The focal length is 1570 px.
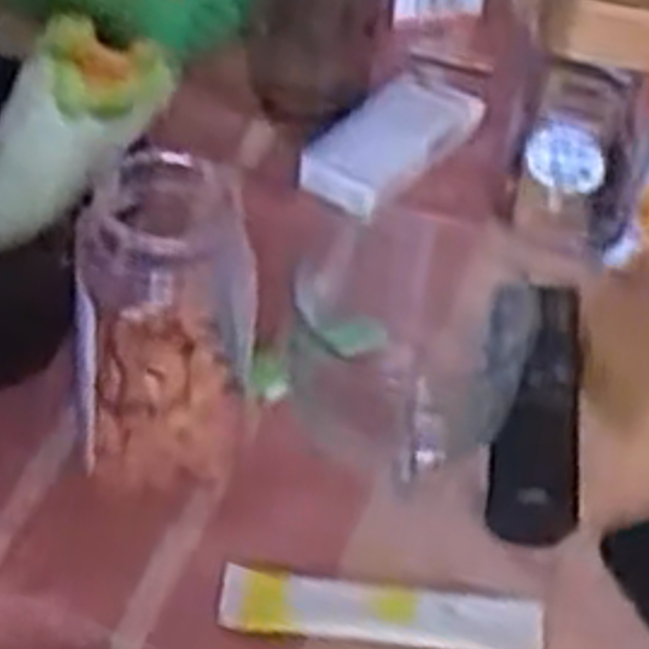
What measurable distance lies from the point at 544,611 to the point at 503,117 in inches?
12.75

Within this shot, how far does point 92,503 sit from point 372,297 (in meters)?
0.166

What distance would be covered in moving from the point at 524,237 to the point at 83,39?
23.8 centimetres

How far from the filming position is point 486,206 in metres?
0.778

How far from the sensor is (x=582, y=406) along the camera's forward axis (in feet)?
2.251

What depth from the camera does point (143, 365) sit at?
24.51 inches

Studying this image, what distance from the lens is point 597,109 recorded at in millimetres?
720

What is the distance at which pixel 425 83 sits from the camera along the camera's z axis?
851 millimetres

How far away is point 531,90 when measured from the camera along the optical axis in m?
0.739

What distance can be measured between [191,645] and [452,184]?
30.1 centimetres

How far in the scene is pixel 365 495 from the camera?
63.9 cm

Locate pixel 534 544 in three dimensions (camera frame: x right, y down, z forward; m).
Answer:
(0.084, 0.088, 0.633)

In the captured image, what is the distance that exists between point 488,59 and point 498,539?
0.329 meters

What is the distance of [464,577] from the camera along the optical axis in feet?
2.044

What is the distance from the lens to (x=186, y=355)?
0.626 m

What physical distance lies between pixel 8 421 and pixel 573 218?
28.9 centimetres

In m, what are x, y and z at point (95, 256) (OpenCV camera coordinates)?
(-0.083, -0.024, 0.567)

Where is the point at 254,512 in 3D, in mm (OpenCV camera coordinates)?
(-28, 76, 636)
